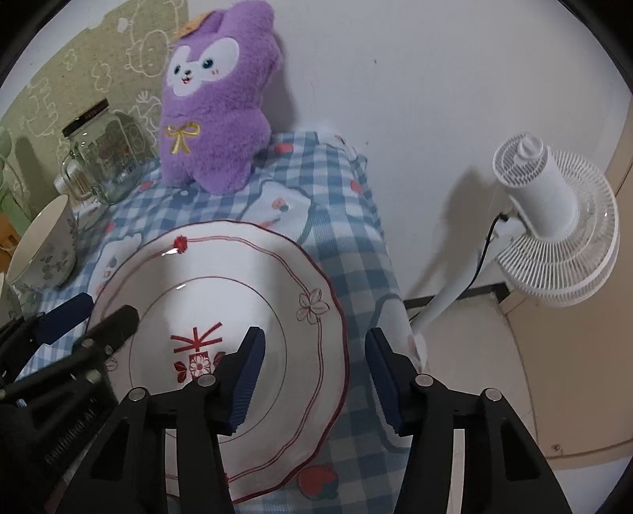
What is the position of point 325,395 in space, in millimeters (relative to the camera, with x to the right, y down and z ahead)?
(5, 57, 102)

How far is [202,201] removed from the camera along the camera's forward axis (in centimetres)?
22.3

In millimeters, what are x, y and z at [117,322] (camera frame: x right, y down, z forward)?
(-112, 29, 103)

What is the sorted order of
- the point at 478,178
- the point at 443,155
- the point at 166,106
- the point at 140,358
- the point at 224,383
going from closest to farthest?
the point at 224,383, the point at 140,358, the point at 166,106, the point at 443,155, the point at 478,178

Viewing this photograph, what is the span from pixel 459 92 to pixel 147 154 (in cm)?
48.7

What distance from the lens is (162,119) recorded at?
0.584ft

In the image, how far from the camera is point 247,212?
209 millimetres

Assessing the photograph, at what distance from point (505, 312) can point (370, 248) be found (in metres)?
1.13

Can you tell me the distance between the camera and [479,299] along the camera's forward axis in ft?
3.11

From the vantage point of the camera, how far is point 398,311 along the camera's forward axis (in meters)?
0.15

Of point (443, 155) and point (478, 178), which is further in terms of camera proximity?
point (478, 178)

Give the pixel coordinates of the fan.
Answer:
[554,222]

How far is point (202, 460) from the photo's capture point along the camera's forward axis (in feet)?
0.15

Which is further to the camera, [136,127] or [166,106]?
[136,127]

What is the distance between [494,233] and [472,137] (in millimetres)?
181

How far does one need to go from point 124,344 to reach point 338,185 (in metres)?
0.23

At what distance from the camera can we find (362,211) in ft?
0.68

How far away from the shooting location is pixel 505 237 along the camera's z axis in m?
0.29
